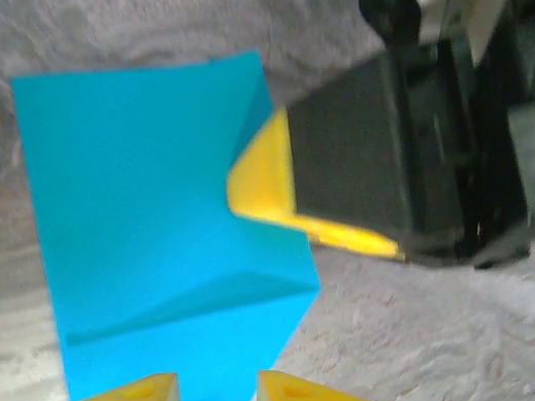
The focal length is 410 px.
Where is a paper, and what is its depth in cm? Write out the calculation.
Position in the image: (167, 282)
Edge pixels: (50, 293), (308, 244)
Apparent size = sqrt((308 - 50)^2 + (293 - 244)^2) = 263 px
Physical size: about 9.7 cm
Distance from the camera = focal length * physical size / apparent size = 410 * 9.7 / 263 = 15.1 cm
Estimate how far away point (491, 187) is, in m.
0.100
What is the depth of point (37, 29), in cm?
15.5
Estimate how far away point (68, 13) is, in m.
0.160
